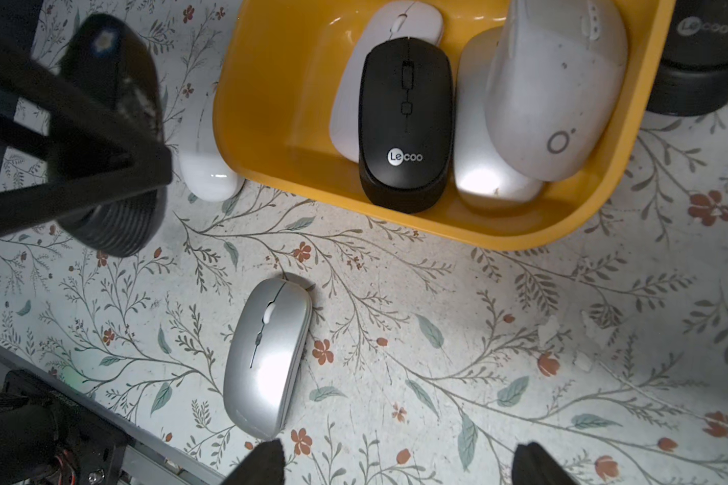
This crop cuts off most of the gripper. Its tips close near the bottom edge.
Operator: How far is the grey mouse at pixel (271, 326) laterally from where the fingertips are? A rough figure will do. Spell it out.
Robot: Left by ten centimetres.
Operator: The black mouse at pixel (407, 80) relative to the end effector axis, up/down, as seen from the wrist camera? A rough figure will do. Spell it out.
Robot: Up by nine centimetres.
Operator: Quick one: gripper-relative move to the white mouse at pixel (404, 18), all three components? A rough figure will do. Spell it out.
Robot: Left by zero centimetres, then up by twelve centimetres, then forward by twenty-one centimetres.
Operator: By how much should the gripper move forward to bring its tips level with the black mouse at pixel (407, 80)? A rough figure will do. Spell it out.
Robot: Fifteen centimetres.
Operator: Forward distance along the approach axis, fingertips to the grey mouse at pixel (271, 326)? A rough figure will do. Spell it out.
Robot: Fourteen centimetres.
